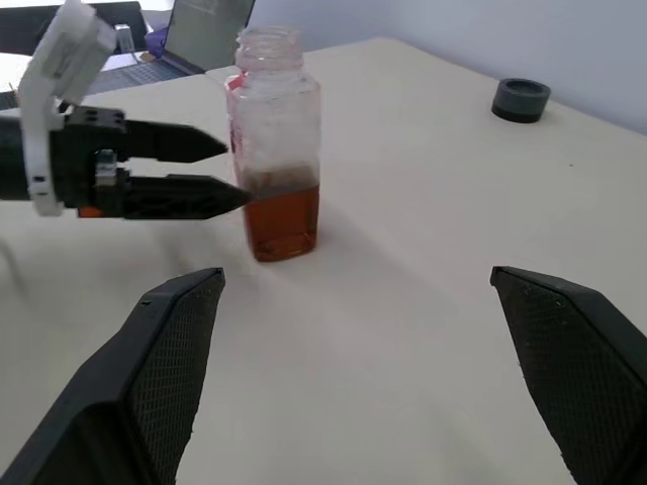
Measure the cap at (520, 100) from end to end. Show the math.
Physical size ≈ 6.2 cm
Opposite edges: (496, 92), (544, 108)
Size in pixels = sqrt((544 - 496)^2 + (108 - 92)^2) = 51 px
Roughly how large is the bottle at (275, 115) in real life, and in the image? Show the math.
Physical size ≈ 15.7 cm
Opposite edges: (267, 28), (288, 256)
Size in pixels = sqrt((288 - 267)^2 + (256 - 28)^2) = 229 px
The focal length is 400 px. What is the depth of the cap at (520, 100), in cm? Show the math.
Distance from the camera = focal length * physical size / size in pixels = 400 * 6.2 / 51 = 48.6 cm
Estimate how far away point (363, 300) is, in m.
0.287
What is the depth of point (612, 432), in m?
0.062
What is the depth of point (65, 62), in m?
0.197
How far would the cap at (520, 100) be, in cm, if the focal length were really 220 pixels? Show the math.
Distance from the camera = focal length * physical size / size in pixels = 220 * 6.2 / 51 = 26.7 cm
